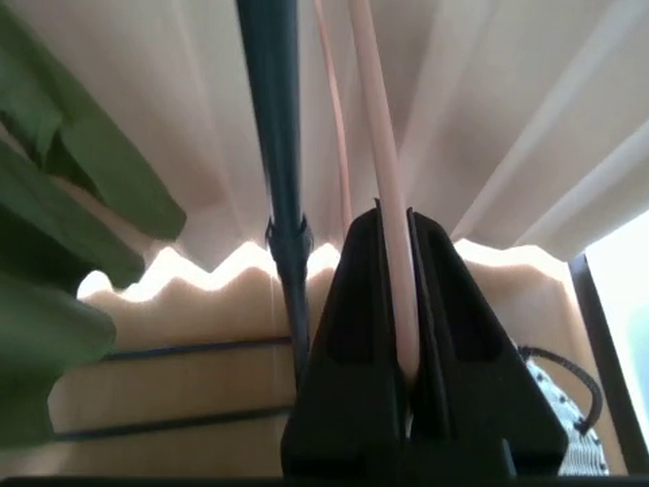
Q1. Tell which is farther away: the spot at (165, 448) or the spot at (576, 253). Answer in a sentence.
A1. The spot at (576, 253) is the farther one.

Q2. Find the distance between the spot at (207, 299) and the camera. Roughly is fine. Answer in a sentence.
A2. The spot at (207, 299) sits about 104 cm away.

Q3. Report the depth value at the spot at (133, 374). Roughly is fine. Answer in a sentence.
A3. It's 98 cm away.

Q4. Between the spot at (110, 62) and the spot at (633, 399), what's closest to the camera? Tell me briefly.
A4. Should be the spot at (110, 62).

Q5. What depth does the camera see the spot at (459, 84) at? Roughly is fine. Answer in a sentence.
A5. It's roughly 58 cm from the lens.

